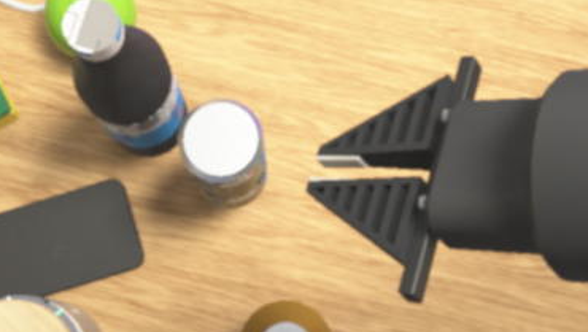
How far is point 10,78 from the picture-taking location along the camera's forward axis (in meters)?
0.743

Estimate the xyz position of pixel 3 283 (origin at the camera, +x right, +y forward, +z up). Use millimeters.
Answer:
(-213, 709, -87)

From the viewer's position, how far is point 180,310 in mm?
715

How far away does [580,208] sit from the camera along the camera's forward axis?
29.0 centimetres

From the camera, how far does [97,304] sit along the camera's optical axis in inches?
28.15

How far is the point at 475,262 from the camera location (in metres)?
0.724

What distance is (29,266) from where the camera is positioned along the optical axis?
2.332ft

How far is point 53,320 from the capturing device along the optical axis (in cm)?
60.6

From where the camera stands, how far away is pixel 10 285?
2.324ft

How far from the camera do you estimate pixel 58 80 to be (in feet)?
2.438
